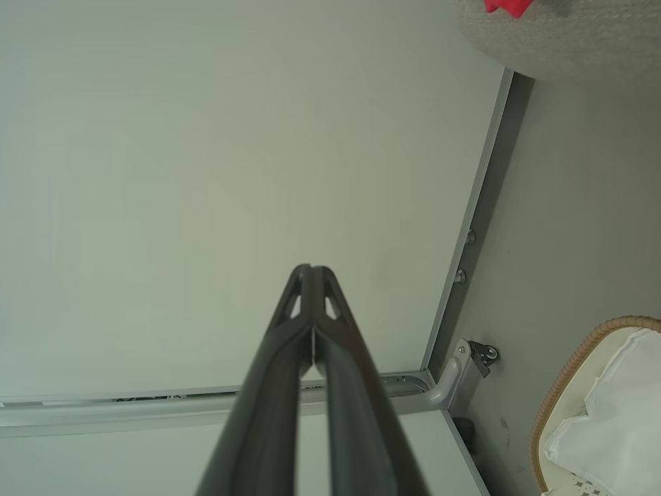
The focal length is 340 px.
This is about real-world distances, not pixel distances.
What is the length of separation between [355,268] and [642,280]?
18.41 inches

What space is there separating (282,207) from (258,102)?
0.197 metres

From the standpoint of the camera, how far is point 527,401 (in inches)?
27.14

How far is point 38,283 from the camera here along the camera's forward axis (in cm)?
63.9

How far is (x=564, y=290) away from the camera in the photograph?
60.1cm

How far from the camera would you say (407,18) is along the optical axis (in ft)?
1.774

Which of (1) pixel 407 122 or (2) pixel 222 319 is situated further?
(2) pixel 222 319

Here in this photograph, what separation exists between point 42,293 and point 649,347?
98.5 centimetres

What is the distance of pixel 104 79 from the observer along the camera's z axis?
1.646ft

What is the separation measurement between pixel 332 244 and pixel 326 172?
0.158m

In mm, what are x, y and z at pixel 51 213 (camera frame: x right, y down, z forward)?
(-522, -64, 580)

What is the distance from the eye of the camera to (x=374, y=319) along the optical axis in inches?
33.64

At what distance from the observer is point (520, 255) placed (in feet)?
2.292

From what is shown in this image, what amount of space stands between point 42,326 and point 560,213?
1068 mm

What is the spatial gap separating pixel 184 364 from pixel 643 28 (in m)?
0.924

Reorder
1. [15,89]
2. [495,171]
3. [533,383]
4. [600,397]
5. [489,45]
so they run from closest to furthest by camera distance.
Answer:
1. [489,45]
2. [600,397]
3. [15,89]
4. [533,383]
5. [495,171]

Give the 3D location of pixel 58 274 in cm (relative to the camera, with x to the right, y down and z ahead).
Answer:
(-56.1, 5.5, 64.0)

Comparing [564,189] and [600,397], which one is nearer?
[600,397]

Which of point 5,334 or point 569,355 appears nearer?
point 569,355

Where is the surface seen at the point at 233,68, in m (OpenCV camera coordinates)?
(-0.157, -0.293, 0.533)

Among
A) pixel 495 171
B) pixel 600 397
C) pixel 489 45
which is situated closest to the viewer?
pixel 489 45

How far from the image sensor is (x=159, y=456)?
2.209 ft

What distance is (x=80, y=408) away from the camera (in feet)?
2.388
